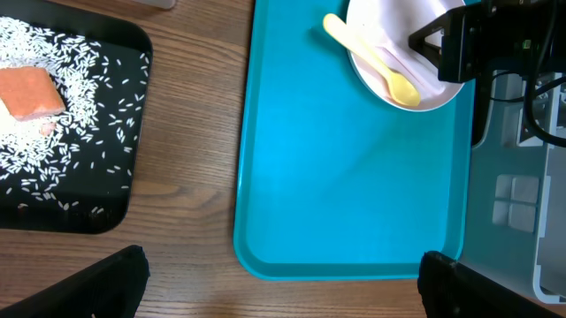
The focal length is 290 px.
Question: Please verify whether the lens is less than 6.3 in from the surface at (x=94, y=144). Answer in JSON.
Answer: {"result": false}

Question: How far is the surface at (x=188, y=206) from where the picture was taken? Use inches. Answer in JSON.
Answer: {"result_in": 11.8}

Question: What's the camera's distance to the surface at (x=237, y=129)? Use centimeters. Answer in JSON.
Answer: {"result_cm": 31.3}

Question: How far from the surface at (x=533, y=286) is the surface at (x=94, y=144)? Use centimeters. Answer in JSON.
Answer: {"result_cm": 47.5}

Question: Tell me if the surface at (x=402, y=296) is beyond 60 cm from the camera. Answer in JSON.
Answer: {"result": false}

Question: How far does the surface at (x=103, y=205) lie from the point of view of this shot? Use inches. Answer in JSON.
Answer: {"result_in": 10.8}

